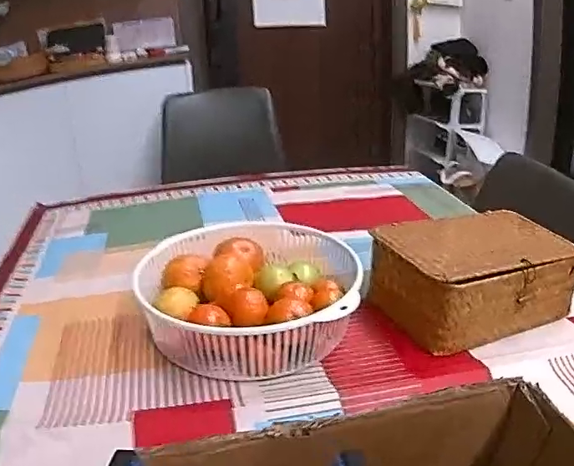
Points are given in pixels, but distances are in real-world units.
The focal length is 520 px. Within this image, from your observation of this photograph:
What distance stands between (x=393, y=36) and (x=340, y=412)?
2110 millimetres

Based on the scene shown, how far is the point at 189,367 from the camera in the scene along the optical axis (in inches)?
20.17

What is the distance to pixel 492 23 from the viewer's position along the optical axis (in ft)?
6.446

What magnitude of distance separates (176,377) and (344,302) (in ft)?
0.623

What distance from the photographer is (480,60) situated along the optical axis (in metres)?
2.069

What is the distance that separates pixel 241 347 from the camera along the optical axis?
47.4cm

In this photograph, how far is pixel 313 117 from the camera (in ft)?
8.084

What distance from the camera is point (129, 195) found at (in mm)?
1080

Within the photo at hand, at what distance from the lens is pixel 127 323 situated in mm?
606

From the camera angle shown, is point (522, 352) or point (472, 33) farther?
point (472, 33)

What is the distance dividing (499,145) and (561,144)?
31.4 cm

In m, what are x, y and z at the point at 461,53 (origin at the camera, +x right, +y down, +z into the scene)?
(0.779, -0.827, 2.115)

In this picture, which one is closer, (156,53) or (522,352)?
(522,352)

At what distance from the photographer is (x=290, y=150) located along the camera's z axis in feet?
8.243

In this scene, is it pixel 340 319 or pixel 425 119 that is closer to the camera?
pixel 340 319

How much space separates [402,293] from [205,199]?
560mm

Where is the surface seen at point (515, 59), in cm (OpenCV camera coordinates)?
(92.1, -73.3, 185.7)

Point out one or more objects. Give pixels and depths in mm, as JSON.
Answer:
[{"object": "open cardboard box", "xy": [561, 459], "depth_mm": 239}, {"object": "lidded wicker box", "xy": [478, 276], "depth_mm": 519}]
